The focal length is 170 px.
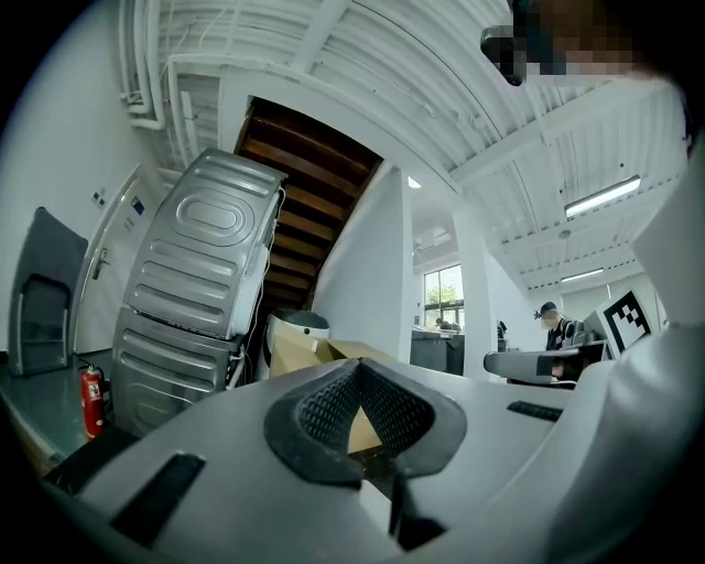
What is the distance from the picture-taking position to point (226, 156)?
584 mm

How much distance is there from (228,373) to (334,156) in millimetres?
1686

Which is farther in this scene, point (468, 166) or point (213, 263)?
point (468, 166)

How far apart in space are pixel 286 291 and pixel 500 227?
346.9 centimetres

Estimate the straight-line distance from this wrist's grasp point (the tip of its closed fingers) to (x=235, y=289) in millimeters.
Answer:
655

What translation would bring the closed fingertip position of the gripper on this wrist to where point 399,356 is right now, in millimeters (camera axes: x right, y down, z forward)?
(227, 360, 722)

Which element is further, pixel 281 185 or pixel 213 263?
pixel 281 185

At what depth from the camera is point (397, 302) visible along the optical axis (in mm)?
963

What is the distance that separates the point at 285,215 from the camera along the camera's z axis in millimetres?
1577

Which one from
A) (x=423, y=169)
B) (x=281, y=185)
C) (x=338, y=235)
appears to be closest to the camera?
(x=281, y=185)

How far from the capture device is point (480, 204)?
5.796 feet

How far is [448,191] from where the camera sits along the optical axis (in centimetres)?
143.4

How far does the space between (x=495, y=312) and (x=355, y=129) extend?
1.900 meters

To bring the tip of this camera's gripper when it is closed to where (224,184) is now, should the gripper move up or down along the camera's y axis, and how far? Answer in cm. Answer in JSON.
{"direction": "up", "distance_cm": 48.6}

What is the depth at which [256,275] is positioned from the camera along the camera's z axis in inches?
28.32

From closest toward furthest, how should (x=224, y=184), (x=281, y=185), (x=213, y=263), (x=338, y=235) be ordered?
(x=213, y=263) → (x=224, y=184) → (x=281, y=185) → (x=338, y=235)

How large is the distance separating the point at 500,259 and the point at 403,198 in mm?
2787

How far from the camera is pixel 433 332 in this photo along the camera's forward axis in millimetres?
1145

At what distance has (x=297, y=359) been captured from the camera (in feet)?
1.981

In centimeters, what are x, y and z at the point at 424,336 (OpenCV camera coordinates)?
(49.3, 40.7, 110.4)

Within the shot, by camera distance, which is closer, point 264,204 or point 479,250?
point 264,204

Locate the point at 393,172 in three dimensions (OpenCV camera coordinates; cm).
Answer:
(37.0, -104.3, 142.6)

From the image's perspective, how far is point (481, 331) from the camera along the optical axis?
1158mm

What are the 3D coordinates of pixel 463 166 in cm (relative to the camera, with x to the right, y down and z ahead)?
(109.9, -115.6, 132.8)

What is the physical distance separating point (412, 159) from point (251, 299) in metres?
1.560

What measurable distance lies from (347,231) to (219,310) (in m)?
1.691

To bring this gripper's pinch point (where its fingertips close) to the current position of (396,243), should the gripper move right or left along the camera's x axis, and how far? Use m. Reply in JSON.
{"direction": "right", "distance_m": 0.275}
